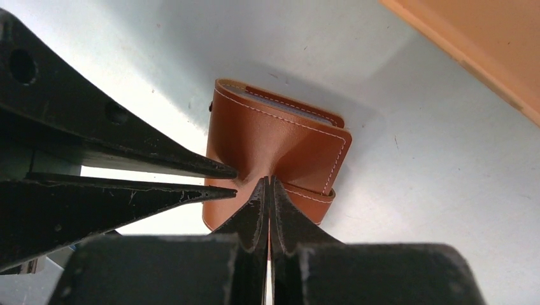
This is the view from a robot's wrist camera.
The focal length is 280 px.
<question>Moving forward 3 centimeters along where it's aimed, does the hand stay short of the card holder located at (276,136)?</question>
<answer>no</answer>
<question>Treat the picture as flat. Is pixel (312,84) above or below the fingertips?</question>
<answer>above</answer>
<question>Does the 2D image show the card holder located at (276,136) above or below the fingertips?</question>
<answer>above</answer>
